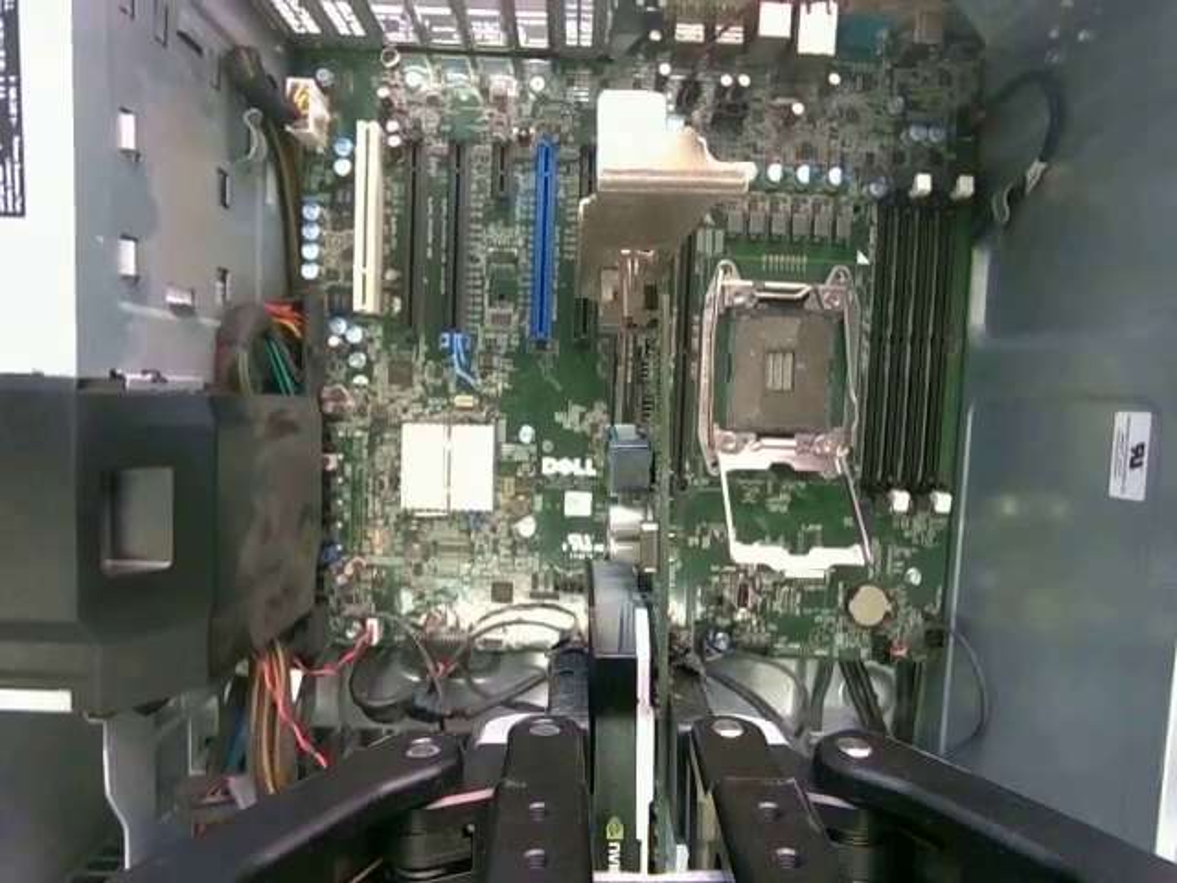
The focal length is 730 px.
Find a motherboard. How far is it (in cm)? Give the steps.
Location: (732, 431)
Endpoints: (329, 327), (961, 348)
Apparent span = sqrt((961 - 329)**2 + (348 - 327)**2) = 632 px
True span ~ 30.3 cm
Depth = focal length * true span / apparent span = 730 * 30.3 / 632 = 35.0 cm
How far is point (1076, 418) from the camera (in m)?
0.273
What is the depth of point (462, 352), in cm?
33.7
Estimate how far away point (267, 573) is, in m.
0.278
